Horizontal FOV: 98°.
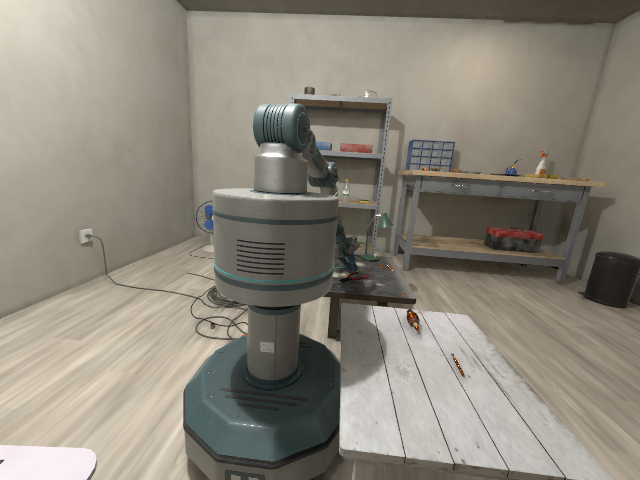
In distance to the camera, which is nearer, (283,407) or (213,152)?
(283,407)

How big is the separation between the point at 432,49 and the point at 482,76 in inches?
21.55

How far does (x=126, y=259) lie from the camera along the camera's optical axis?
222.2 cm

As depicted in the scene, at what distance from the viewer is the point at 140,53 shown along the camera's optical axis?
219.2cm

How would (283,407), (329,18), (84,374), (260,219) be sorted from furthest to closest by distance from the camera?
(329,18), (84,374), (283,407), (260,219)

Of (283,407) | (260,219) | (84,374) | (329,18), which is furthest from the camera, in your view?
(329,18)

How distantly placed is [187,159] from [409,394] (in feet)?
10.157

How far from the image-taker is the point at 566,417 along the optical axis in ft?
3.378

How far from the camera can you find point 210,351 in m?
1.264

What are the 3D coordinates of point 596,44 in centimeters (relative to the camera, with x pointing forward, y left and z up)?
(252.7, -252.7, 178.7)

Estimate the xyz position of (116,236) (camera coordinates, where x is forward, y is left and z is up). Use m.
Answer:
(2.103, 1.548, 0.027)

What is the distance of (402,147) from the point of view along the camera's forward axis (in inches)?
112.66

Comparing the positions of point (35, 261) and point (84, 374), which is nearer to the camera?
point (84, 374)

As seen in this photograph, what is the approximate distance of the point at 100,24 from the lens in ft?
5.995

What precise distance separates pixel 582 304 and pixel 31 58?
3808 millimetres

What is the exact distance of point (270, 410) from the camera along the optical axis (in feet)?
2.418

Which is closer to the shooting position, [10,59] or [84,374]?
[84,374]

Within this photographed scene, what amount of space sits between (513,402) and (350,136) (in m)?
2.674

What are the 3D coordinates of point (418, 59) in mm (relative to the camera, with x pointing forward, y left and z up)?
(2669, -951, 1743)

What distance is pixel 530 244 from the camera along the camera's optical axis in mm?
2490

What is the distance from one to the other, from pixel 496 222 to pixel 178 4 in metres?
3.827

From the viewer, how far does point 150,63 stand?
7.576ft

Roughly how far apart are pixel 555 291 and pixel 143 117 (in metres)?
3.697
